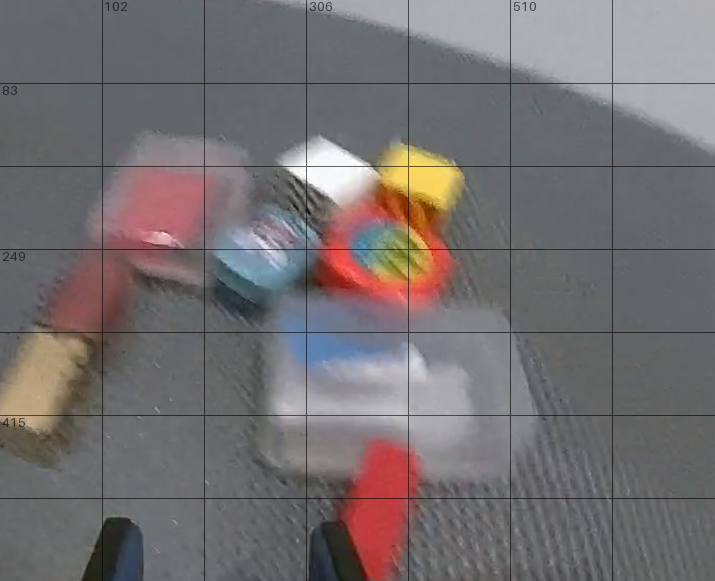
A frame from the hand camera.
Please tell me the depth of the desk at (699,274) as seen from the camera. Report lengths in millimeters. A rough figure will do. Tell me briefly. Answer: Around 330 millimeters.
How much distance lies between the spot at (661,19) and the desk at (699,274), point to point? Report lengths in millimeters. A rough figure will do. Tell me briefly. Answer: ~182 millimeters
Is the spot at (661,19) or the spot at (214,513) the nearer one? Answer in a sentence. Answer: That would be the spot at (214,513).
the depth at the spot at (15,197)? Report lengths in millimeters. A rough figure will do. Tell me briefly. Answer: Approximately 278 millimeters.
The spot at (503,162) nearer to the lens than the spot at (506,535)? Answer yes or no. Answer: no
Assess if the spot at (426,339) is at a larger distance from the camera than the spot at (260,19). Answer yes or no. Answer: no
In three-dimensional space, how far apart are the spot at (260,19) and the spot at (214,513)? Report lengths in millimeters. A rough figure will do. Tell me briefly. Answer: ~366 millimeters
